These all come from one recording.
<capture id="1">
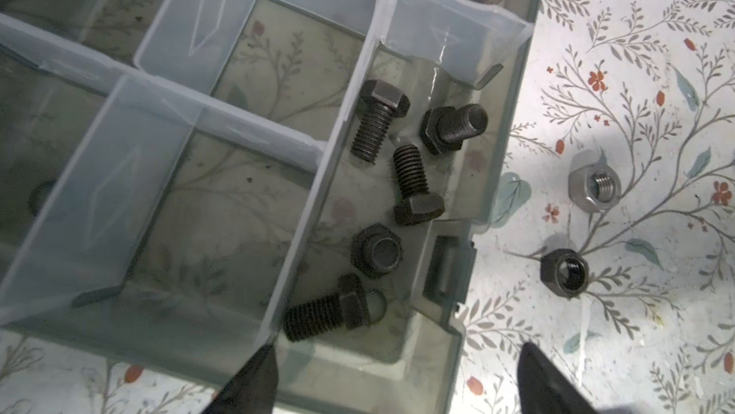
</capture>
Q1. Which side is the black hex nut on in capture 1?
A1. right

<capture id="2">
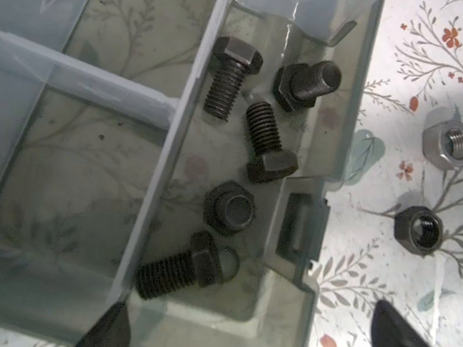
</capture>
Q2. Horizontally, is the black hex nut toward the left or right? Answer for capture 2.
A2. right

